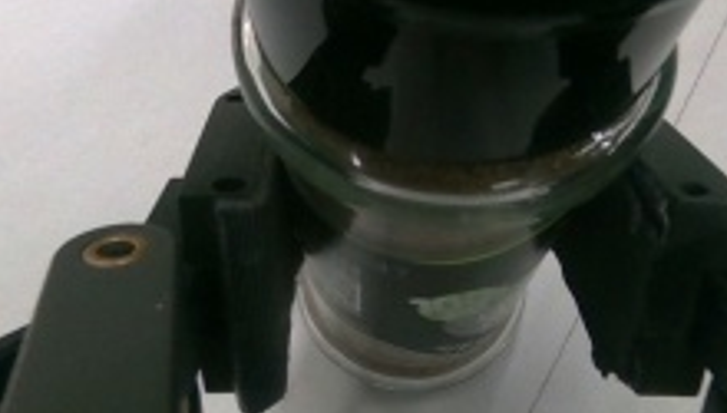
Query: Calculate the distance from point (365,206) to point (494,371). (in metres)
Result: 0.080
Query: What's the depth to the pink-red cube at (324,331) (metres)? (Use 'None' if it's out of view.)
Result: None
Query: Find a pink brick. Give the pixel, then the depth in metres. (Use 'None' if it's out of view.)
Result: None
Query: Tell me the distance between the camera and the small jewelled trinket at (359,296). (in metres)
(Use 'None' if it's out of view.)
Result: None
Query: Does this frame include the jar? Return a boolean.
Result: true
